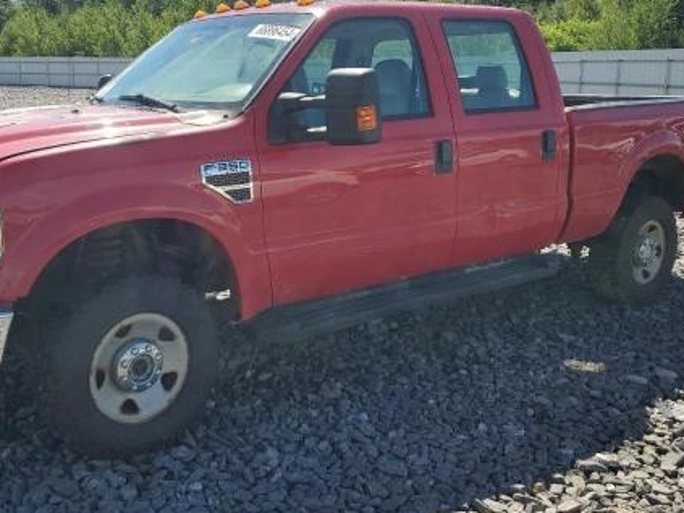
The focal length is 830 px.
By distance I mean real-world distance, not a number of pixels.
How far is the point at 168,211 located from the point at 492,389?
2171 mm

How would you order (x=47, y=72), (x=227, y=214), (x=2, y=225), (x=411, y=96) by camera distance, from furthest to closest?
(x=47, y=72) → (x=411, y=96) → (x=227, y=214) → (x=2, y=225)

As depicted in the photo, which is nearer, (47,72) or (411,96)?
(411,96)

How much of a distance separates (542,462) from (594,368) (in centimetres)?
130

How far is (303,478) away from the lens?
12.3ft

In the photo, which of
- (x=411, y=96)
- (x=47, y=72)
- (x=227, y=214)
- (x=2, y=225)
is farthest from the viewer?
(x=47, y=72)

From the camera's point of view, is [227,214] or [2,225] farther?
[227,214]

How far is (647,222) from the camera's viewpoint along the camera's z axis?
20.3 ft

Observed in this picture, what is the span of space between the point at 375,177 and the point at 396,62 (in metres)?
0.77

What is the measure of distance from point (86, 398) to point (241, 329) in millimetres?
982

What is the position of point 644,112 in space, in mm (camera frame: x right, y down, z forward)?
(2111, -1013, 5938)

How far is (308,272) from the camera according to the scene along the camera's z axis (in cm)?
429

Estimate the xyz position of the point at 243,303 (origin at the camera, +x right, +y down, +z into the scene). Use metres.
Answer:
(-0.49, 0.23, 4.08)

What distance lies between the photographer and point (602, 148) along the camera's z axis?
567 cm

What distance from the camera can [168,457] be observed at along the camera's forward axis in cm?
382

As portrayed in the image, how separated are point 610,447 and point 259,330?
1.79m

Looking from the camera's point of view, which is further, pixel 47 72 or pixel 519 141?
pixel 47 72

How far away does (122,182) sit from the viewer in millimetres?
3526

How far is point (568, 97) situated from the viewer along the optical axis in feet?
23.6

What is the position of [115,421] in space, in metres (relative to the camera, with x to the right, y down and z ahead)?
(-1.01, 0.74, 3.67)

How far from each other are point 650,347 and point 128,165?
362 cm

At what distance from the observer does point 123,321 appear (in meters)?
3.58

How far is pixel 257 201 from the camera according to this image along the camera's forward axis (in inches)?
157
